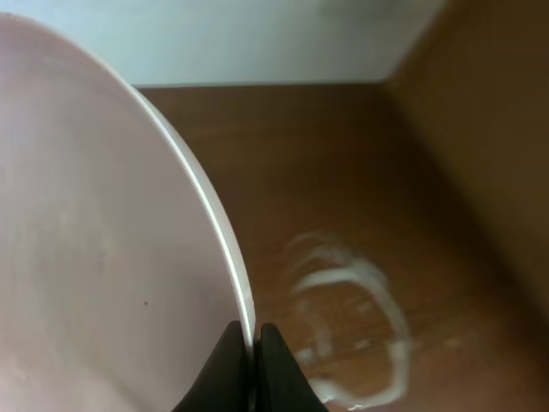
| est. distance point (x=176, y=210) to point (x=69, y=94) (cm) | 5.2 |
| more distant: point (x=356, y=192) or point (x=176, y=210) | point (x=356, y=192) |
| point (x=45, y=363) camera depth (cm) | 13.6 |
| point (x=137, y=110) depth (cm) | 10.0 |
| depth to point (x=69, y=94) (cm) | 11.1 |
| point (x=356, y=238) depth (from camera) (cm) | 50.1 |
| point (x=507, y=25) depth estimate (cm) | 56.9 |
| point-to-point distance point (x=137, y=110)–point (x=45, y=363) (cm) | 10.7 |
